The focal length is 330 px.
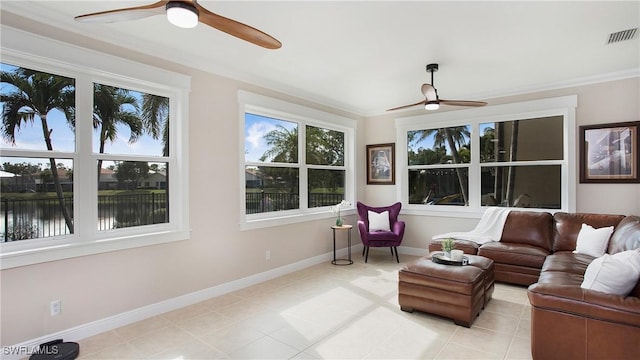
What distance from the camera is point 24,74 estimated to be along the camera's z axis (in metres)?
2.69

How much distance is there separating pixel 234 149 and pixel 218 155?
24cm

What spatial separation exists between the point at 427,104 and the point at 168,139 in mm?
3015

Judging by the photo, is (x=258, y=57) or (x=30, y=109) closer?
(x=30, y=109)

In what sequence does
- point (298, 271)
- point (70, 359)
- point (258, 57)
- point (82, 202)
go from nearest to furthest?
point (70, 359)
point (82, 202)
point (258, 57)
point (298, 271)

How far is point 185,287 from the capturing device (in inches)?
141

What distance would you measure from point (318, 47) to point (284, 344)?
110 inches

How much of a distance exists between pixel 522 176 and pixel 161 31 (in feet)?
16.9

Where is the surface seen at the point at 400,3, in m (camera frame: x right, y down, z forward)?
(0.61, -1.34, 2.53)

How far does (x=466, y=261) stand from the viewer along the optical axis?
3525 mm

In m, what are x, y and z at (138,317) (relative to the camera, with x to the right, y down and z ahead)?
(-1.74, 1.32, 3.19)

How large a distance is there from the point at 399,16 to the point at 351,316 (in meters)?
2.76

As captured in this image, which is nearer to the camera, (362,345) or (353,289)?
(362,345)

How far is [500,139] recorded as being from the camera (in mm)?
5250

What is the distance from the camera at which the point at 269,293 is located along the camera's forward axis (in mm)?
3947

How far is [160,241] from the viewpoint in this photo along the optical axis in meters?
3.38

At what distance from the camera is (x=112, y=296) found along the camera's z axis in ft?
9.96

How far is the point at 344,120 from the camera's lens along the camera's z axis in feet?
19.7

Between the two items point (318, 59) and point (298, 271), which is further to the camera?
point (298, 271)

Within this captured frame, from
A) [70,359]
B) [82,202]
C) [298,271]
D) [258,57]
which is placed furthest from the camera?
[298,271]

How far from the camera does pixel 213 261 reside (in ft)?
12.7

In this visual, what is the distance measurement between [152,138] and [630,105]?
5.79m

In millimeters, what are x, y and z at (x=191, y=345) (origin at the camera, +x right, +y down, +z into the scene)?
(-1047, 1349, 2715)
